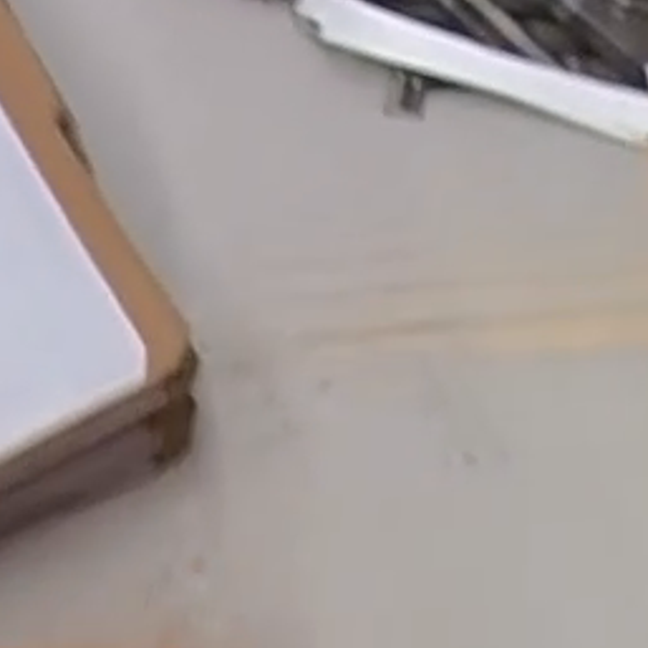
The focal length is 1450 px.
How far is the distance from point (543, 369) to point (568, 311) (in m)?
0.03

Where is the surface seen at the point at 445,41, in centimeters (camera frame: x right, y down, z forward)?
(4.6, -10.8, 54.9)

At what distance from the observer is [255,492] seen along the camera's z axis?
46.9 cm

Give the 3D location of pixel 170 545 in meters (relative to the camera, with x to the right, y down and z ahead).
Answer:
(-0.048, 0.069, 0.461)

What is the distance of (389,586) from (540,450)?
0.07 meters

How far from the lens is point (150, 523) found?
0.46m

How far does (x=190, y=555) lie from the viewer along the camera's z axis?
0.46m

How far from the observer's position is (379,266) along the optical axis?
51.0cm

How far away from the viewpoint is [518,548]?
460 mm

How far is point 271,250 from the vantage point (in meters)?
0.51

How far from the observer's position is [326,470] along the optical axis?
47.3 cm

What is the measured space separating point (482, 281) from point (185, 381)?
4.66 inches

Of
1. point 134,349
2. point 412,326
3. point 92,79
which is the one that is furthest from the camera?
point 92,79

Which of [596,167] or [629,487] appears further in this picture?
[596,167]

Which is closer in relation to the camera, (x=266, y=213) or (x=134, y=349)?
(x=134, y=349)

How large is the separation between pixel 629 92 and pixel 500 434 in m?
0.15

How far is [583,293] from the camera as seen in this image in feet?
1.65

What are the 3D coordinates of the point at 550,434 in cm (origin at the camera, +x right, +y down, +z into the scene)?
(7.4, 3.6, 47.5)

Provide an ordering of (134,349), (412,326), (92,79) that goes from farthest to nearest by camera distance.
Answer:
(92,79) > (412,326) > (134,349)

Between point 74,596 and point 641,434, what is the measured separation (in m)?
0.19

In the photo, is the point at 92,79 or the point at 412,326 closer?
the point at 412,326

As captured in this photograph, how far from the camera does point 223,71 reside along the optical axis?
56.7 centimetres

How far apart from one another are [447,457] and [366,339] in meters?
0.05
